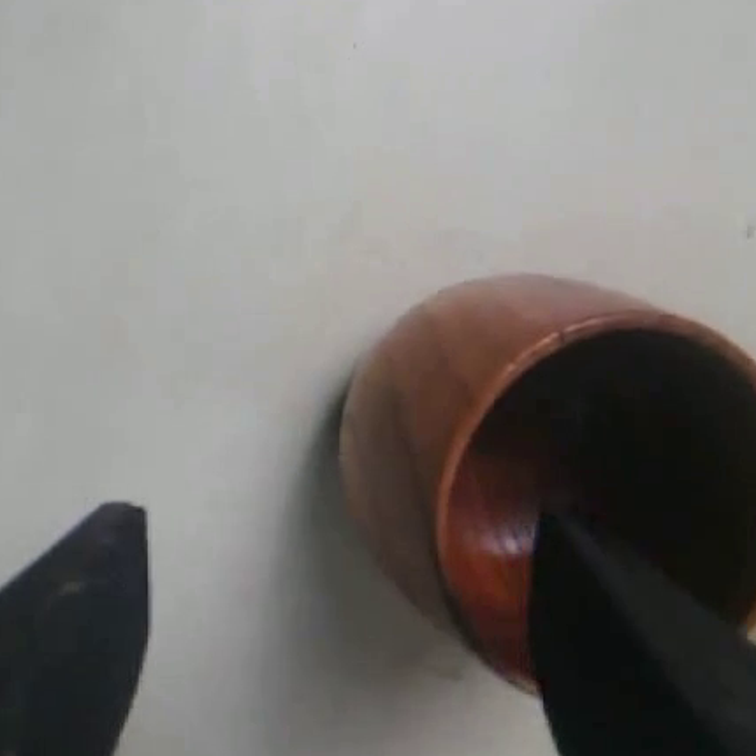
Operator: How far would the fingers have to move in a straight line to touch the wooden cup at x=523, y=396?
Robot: About 93 mm.
